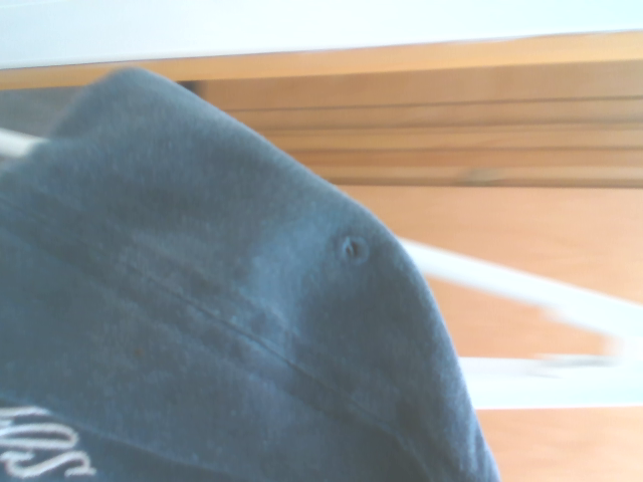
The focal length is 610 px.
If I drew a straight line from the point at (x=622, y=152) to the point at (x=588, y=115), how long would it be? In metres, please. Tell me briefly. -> 0.12 metres or so.
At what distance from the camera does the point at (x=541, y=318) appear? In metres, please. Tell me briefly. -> Estimated at 1.56 metres.
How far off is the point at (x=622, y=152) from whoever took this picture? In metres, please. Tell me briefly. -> Roughly 1.51 metres.
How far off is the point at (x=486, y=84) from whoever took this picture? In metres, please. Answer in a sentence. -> That's 1.64 metres.
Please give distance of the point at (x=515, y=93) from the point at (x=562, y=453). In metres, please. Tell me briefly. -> Best guess: 0.95 metres.
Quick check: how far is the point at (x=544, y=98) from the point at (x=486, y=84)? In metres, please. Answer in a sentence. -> It comes to 0.15 metres.
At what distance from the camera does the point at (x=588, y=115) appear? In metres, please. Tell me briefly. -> Estimated at 1.55 metres.
